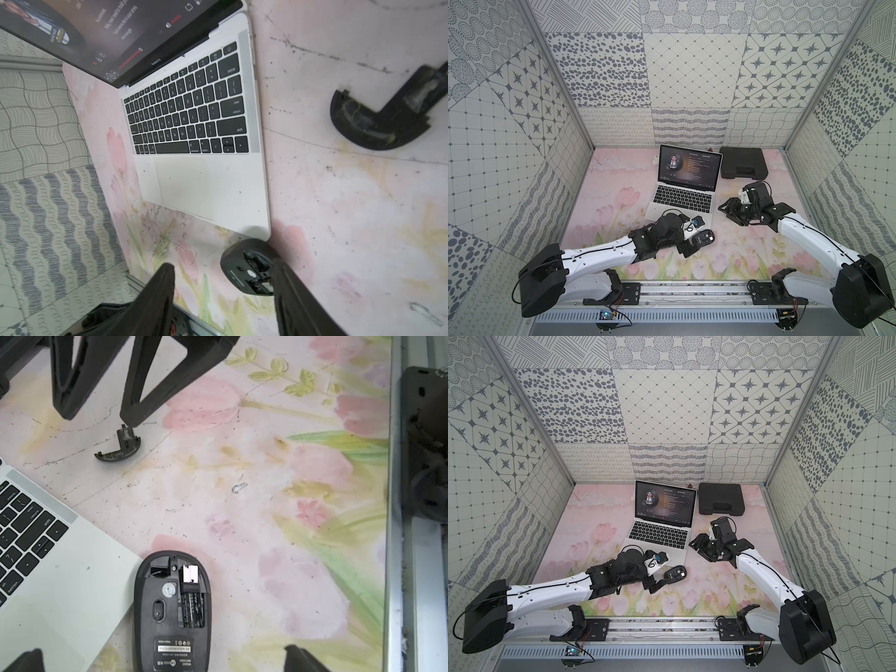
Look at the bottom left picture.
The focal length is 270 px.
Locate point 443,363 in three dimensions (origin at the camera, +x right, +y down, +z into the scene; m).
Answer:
(0.260, -0.161, 0.405)

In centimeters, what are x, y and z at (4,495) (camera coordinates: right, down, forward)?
(-22.8, -0.9, 23.7)

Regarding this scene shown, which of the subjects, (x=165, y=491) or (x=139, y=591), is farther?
(x=165, y=491)

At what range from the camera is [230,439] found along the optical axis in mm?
317

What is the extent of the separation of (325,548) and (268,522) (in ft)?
0.17

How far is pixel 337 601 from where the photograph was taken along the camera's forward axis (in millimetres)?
242

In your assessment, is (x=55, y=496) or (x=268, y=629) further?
(x=55, y=496)

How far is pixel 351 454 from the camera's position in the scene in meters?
0.32

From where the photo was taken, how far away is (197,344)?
0.16 meters

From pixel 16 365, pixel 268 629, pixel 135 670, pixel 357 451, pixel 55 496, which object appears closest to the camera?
pixel 135 670

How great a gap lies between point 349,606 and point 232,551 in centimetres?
9.9

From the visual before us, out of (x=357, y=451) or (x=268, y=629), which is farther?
(x=357, y=451)

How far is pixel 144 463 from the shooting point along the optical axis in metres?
0.29

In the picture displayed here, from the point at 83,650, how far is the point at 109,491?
0.14m

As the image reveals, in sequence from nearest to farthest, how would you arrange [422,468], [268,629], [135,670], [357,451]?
[135,670]
[268,629]
[422,468]
[357,451]

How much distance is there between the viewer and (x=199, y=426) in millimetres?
324

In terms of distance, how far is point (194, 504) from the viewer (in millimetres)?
271

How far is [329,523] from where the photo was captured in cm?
27.8

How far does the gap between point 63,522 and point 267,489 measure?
20.5cm

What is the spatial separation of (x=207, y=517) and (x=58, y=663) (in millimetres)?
171

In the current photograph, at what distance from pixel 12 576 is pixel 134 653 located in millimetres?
132

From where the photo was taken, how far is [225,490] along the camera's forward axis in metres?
0.28

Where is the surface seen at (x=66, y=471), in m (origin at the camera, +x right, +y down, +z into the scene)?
(-0.177, -0.035, 0.272)
